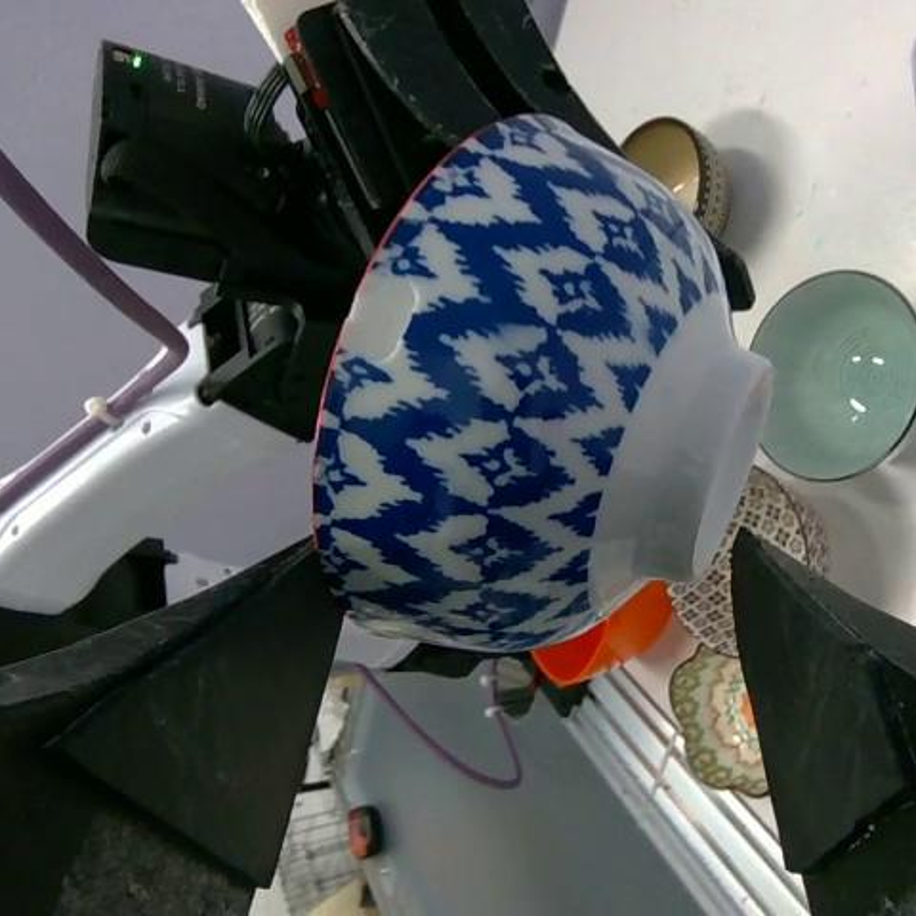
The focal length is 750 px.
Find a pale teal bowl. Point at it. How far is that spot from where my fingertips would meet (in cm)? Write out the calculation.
Where the fingertips would meet: at (537, 547), depth: about 14.9 cm
Pale teal bowl: at (844, 344), depth: about 42.7 cm
Forward = object depth - fingertip depth = 42.7 - 14.9 = 27.8 cm
Right of the fingertips: about 16.5 cm
Down from the fingertips: about -8.1 cm
Total distance = sqrt(forward^2 + right^2 + down^2) = sqrt(27.8^2 + 16.5^2 + (-8.1)^2) = 33.3 cm
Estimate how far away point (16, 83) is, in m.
0.59
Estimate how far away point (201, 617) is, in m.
0.10
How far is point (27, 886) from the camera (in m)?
0.07
